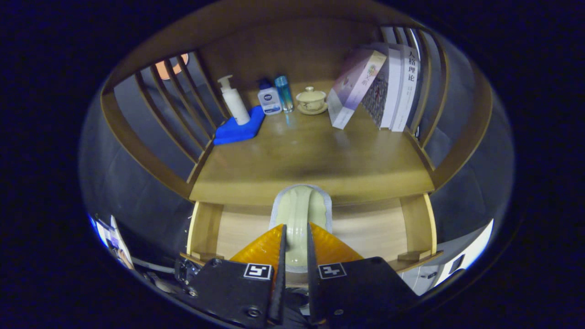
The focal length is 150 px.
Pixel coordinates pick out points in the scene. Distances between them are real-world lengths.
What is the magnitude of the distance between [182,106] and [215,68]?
6.97 inches

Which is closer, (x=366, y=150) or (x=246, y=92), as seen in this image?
(x=366, y=150)

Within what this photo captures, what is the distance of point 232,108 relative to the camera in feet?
1.169

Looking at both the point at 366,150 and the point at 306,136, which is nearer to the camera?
the point at 366,150

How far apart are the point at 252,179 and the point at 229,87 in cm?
28.7

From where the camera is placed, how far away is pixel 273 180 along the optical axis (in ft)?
0.882

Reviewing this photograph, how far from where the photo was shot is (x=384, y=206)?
0.286 m

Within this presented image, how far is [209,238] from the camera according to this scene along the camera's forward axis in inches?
10.42

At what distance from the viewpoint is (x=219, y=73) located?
309mm

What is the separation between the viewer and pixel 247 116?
393 millimetres

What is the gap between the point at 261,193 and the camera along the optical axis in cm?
25.3

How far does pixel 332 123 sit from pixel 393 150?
0.514 feet

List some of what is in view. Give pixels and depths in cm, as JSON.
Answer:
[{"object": "white pump bottle", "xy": [233, 100], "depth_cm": 33.8}, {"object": "scrub brush", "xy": [299, 207], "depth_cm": 14.4}, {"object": "blue cloth", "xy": [240, 129], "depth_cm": 35.9}, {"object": "saucer", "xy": [316, 112], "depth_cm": 37.6}, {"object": "bench", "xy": [315, 159], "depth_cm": 28.5}, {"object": "open drawer", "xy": [374, 228], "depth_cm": 25.8}]

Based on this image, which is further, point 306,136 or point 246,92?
point 246,92

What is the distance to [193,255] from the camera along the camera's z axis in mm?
188

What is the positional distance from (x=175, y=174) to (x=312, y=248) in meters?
0.308

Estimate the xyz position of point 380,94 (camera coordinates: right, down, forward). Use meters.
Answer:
(0.191, -0.190, 0.257)

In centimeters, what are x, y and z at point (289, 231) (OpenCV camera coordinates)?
(-0.7, 7.0, 12.6)
